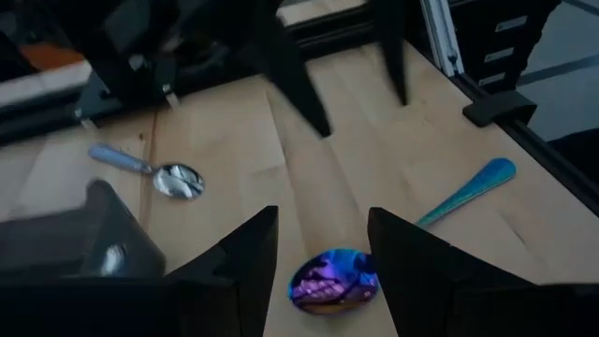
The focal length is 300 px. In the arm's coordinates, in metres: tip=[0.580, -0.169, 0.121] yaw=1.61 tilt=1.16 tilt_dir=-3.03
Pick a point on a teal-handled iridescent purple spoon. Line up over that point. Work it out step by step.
Teal-handled iridescent purple spoon: pixel (498, 171)
Going straight down, the gripper lands at: (348, 329)
Offset right in the picture ≈ 0.131 m
Offset up in the picture ≈ 0.107 m
Picture right, in the arm's axes = (cos(yaw), sin(yaw)) = (cos(1.61), sin(1.61)) = (-0.039, 0.999)
Picture up, in the arm's axes = (-sin(yaw), cos(yaw)) = (-0.999, -0.039)
Move = offset right × picture right + offset up × picture up = 0.131 × (-0.039, 0.999) + 0.107 × (-0.999, -0.039) = (-0.112, 0.127) m
New position = tip + move = (0.580, -0.169) + (-0.112, 0.127) = (0.468, -0.042) m
Length of the move = √((-0.112)² + 0.127²) = 0.169 m
Lined up before the move (within 0.02 m)? 0.169 ≥ 0.02, so no
